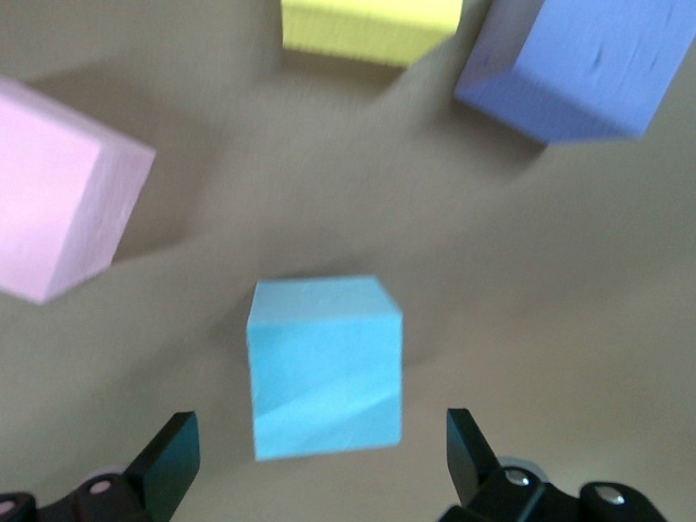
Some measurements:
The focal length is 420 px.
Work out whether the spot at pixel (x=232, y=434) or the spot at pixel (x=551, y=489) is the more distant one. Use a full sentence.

When the spot at pixel (x=232, y=434) and the spot at pixel (x=551, y=489) are compared by camera distance, the farther is the spot at pixel (x=232, y=434).

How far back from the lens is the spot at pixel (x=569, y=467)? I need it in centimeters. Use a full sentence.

The camera sees the spot at pixel (x=569, y=467) at a depth of 27.2cm.

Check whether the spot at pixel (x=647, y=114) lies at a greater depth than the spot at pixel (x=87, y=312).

No

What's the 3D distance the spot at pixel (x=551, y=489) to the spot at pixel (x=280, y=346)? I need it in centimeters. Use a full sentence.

A straight line from the spot at pixel (x=551, y=489) to the spot at pixel (x=280, y=346) would be 9.9cm long.

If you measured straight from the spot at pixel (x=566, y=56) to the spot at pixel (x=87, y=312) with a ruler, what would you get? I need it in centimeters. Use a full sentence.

The actual distance between the spot at pixel (x=566, y=56) and the spot at pixel (x=87, y=312) is close to 23.5cm.

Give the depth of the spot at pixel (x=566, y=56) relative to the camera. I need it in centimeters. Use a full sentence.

The distance from the camera to the spot at pixel (x=566, y=56) comes out to 15.0cm.

